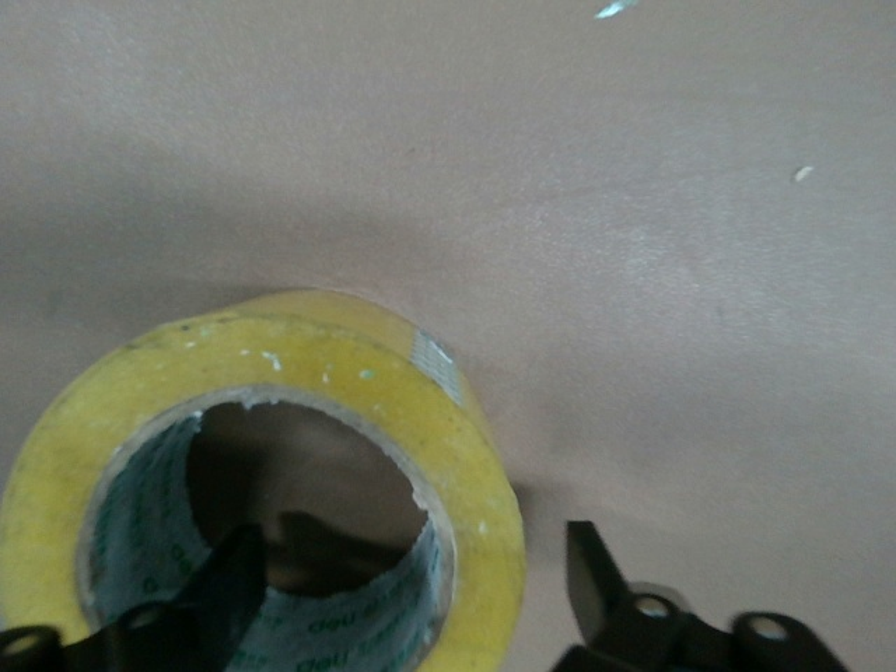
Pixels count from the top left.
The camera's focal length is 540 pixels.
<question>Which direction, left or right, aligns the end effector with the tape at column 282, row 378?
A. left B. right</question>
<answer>A</answer>
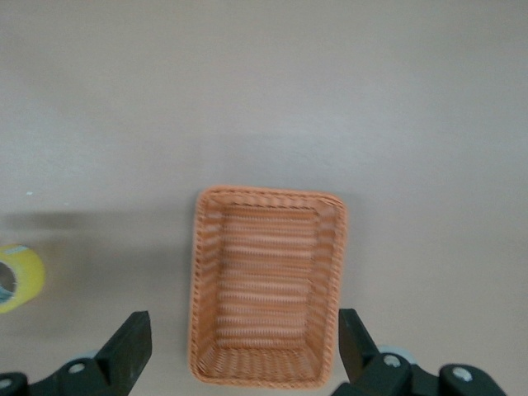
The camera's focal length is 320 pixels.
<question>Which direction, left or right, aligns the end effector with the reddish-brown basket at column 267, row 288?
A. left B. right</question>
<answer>B</answer>
